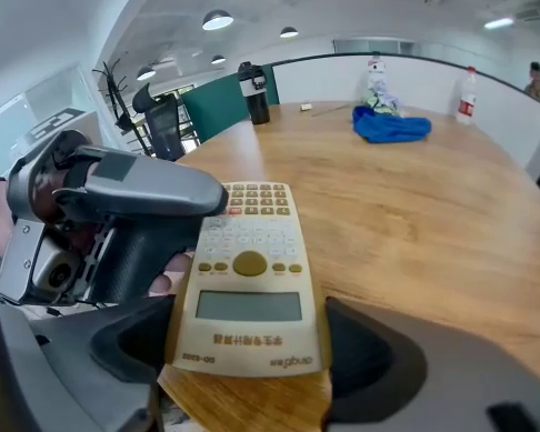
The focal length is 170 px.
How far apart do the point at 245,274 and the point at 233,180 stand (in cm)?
22.2

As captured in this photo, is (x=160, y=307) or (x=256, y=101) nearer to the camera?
(x=160, y=307)

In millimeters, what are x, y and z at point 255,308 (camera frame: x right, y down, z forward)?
(-6, 43, 72)

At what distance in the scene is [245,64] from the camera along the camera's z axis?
1.373 feet

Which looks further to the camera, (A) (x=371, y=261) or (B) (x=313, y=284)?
(A) (x=371, y=261)

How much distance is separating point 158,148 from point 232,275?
1437 mm

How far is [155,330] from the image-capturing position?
0.175 ft

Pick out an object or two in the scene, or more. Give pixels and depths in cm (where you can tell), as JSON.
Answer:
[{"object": "clear bottle", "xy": [466, 94]}, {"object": "dark bottle", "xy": [252, 94], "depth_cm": 46.5}, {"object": "calculator", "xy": [250, 271], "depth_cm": 8.7}, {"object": "blue cloth", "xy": [393, 124], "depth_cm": 33.1}]

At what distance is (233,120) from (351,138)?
85.8 cm

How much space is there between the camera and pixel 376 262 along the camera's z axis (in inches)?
5.41

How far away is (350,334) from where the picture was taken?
2.29 inches

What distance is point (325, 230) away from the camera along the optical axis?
0.569ft

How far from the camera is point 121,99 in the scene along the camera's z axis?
1.106 metres

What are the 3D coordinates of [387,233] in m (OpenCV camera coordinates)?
(0.120, 0.017, 0.156)

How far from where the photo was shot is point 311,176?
251 millimetres

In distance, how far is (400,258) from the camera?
0.441ft

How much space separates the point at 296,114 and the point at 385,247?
565mm

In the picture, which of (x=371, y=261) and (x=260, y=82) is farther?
(x=260, y=82)
